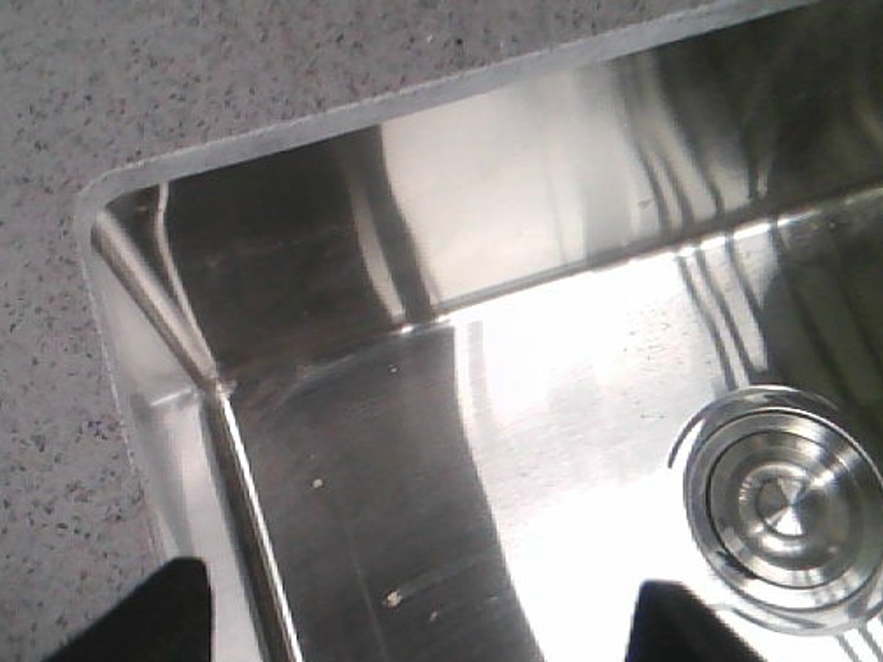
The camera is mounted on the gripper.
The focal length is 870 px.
<question>The round drain sits on which side of the fingers, left or right?
a) right
b) left</question>
<answer>a</answer>
<question>Determine if the end effector, advanced 140 mm along its pointing direction, would still be short of the round drain.
a) No
b) Yes</question>
<answer>b</answer>
